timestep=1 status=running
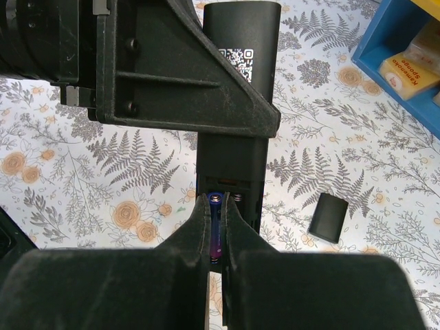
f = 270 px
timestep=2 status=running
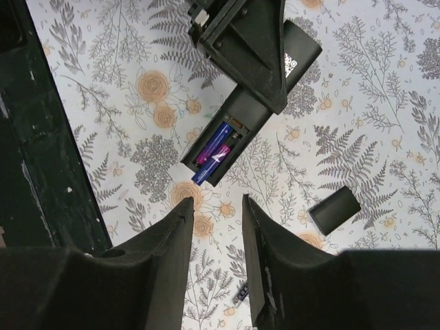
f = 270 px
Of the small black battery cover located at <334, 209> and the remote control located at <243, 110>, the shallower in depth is the remote control.
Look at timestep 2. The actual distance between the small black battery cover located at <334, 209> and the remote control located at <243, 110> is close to 8.1 inches.
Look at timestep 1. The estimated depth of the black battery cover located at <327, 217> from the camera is 14.4 inches.
